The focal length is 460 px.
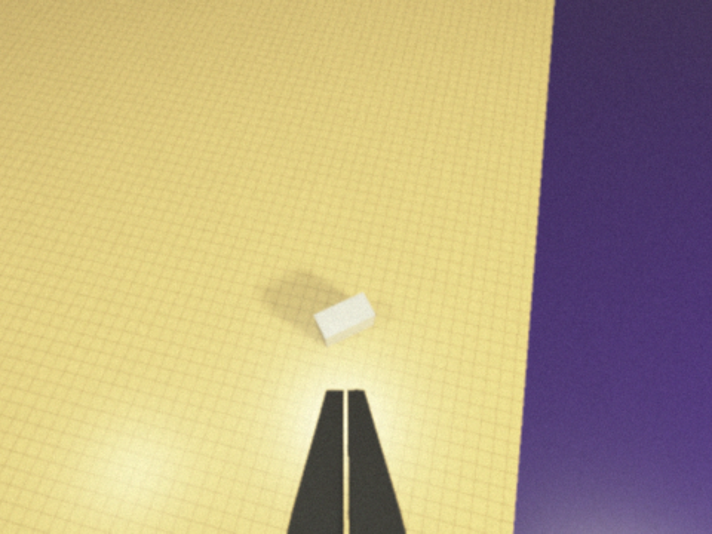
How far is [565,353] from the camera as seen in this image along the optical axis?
3.484 feet

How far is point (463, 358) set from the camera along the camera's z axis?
387mm

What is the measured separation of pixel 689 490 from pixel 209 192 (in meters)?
1.094

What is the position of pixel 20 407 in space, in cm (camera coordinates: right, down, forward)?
(-27.2, 11.4, 35.8)

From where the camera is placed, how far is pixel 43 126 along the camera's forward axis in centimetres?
47.5

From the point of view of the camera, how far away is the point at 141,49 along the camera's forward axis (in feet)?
1.722

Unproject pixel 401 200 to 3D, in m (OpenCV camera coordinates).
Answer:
(0.044, -0.064, 0.449)

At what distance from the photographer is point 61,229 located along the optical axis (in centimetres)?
42.5

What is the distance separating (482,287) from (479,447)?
0.442ft

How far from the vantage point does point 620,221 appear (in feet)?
3.970

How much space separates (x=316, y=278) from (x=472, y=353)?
14.9 cm

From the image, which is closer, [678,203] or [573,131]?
[678,203]

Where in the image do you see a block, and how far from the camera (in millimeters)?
(344, 319), 368 millimeters

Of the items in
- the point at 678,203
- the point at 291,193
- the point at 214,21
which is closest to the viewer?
the point at 291,193

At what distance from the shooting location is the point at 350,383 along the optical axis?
375mm

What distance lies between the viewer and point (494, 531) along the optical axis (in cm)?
33.5

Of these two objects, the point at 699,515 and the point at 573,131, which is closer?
the point at 699,515

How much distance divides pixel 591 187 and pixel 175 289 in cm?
118.1
